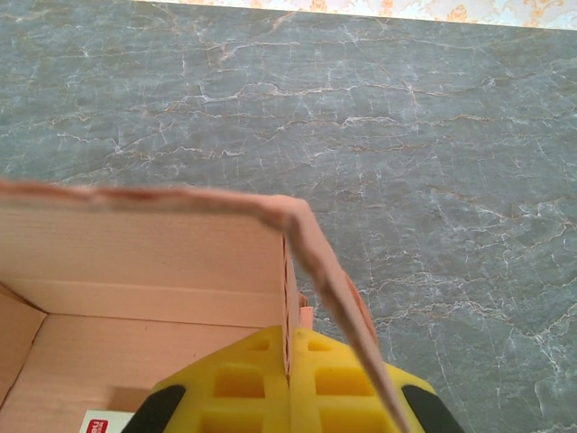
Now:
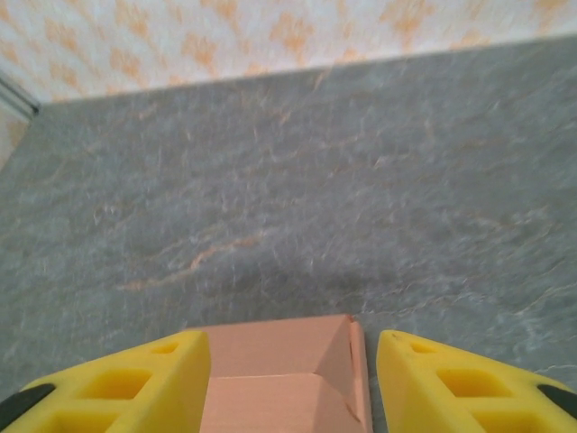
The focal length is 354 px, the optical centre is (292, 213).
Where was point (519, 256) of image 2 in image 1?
[531, 258]
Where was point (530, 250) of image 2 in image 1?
[544, 251]
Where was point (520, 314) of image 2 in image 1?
[539, 338]
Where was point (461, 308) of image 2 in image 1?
[457, 324]
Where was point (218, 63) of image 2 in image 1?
out of view
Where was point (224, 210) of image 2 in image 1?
[118, 152]
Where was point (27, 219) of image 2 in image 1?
out of view
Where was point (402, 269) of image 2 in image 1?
[374, 260]
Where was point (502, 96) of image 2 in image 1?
[498, 74]
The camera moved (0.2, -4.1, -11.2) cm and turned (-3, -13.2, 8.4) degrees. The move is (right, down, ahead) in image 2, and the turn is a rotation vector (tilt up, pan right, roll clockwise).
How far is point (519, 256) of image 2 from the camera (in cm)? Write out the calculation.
In image 1: (531, 258)
Lens distortion: small
Corrected for the turn = (531, 258) rotated by (3, 13.2, -8.4) degrees = (677, 197)
Shift in x = 677 − 519 = 158 px
Pixels from centre = 677 − 292 = 385 px
Depth = (focal length × move right − pixels from centre × move ahead) / shift = (354 × 0.2 − 385 × (-11.2)) / 158 = (70.8 − (-4312)) / 158 = 4382.8 / 158 = 27.7 cm
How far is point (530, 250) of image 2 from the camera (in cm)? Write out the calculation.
In image 1: (544, 251)
Lens distortion: small
Corrected for the turn = (544, 251) rotated by (3, 13.2, -8.4) degrees = (696, 186)
Shift in x = 696 − 530 = 166 px
Pixels from centre = 696 − 292 = 404 px
Depth = (focal length × move right − pixels from centre × move ahead) / shift = (354 × 0.2 − 404 × (-11.2)) / 166 = (70.8 − (-4524.8)) / 166 = 4595.6 / 166 = 27.7 cm
